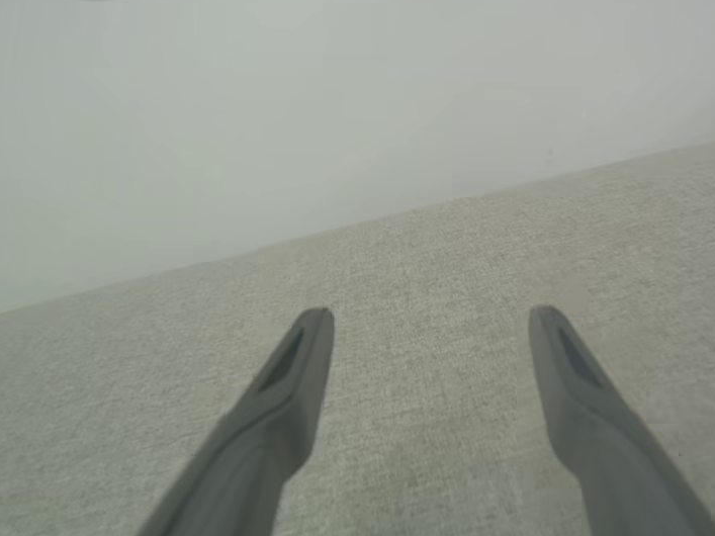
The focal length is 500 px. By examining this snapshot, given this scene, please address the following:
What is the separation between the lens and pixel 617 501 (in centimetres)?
5.9

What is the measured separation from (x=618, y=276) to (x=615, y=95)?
0.365 m

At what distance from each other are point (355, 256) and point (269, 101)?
254mm

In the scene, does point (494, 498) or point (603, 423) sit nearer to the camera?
point (603, 423)

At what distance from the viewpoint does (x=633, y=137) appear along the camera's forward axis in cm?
48.9

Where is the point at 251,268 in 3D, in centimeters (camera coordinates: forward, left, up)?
(30.0, 5.9, -0.1)

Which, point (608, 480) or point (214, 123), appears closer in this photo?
point (608, 480)

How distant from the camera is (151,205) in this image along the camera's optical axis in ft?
1.696

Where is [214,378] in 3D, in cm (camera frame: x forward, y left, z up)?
(21.1, 5.6, -4.5)

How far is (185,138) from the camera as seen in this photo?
0.487 m

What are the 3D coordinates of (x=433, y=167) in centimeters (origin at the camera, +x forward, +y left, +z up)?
(50.1, -7.8, 10.2)

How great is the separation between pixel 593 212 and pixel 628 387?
131 millimetres

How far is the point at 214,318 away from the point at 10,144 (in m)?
0.353

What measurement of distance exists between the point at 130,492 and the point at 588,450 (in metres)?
0.154

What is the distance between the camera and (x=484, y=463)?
136 mm

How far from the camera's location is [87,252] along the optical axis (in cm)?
53.9

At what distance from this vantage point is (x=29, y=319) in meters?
0.329

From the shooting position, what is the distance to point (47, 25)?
1.454 ft

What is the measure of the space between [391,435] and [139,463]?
89 mm

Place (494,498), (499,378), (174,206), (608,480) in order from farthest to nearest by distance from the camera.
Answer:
(174,206) > (499,378) > (494,498) > (608,480)

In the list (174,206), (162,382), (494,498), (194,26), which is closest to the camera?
(494,498)

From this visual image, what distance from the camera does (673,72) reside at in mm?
457
